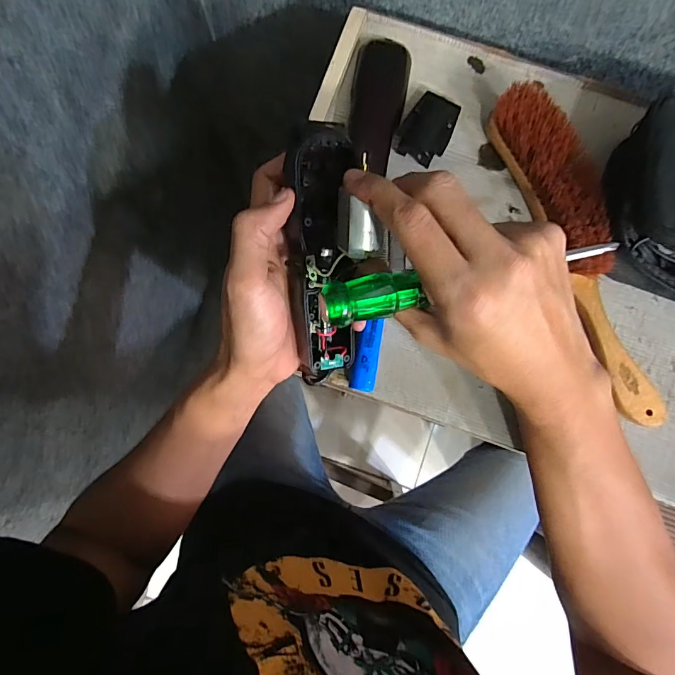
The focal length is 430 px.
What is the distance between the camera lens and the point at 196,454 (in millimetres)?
328

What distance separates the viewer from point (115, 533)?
35.3cm

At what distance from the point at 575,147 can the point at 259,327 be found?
25.9cm

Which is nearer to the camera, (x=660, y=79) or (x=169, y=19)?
(x=660, y=79)

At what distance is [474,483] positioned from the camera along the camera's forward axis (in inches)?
26.37

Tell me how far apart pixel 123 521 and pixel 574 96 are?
508 mm

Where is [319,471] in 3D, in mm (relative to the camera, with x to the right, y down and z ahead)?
(-28, 209, 668)

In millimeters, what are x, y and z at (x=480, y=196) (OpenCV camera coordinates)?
(115, -114, 346)

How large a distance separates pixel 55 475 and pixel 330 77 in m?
0.577

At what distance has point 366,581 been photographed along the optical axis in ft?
1.432

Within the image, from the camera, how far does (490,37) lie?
1.240ft

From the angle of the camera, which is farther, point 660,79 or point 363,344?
point 660,79

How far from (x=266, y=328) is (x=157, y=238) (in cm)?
44.9

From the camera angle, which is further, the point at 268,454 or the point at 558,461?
the point at 268,454

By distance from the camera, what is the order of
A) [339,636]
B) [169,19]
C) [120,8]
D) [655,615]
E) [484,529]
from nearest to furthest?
[655,615] < [339,636] < [120,8] < [169,19] < [484,529]

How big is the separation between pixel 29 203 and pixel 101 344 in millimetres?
230

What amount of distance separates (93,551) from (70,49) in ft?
1.439

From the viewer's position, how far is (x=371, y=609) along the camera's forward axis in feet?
1.332

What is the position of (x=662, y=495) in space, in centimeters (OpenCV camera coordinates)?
(24.0, 11.6, 31.5)

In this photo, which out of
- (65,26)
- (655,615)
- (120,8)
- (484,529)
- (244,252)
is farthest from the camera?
(484,529)

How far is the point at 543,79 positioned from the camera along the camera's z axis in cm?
35.3

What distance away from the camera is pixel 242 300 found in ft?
0.801

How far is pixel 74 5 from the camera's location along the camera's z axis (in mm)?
373
